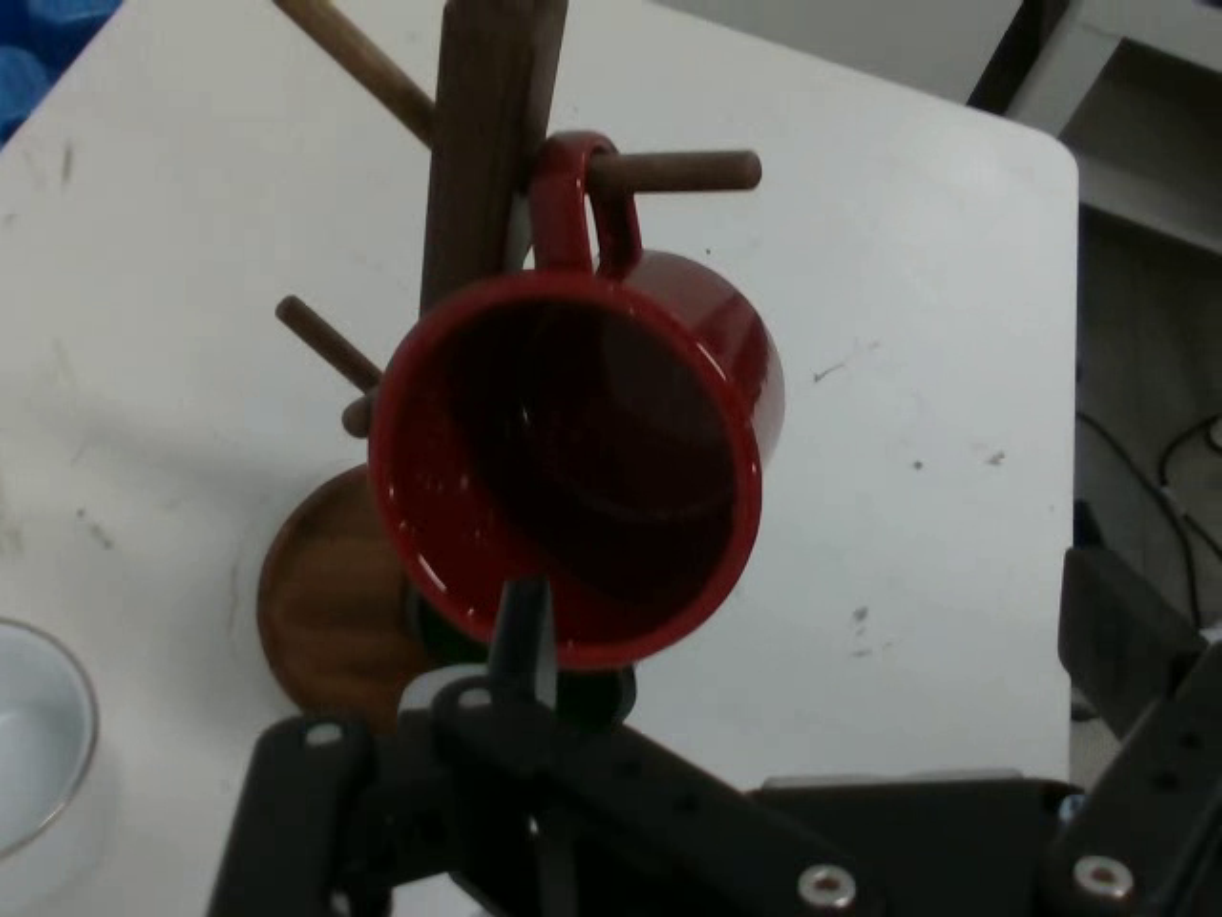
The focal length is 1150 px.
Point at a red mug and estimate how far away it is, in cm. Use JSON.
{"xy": [579, 419], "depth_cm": 36.4}
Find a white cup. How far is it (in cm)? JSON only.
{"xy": [48, 707], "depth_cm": 43.7}
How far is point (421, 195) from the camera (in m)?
0.630
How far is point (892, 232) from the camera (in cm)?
69.6
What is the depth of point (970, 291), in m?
0.683
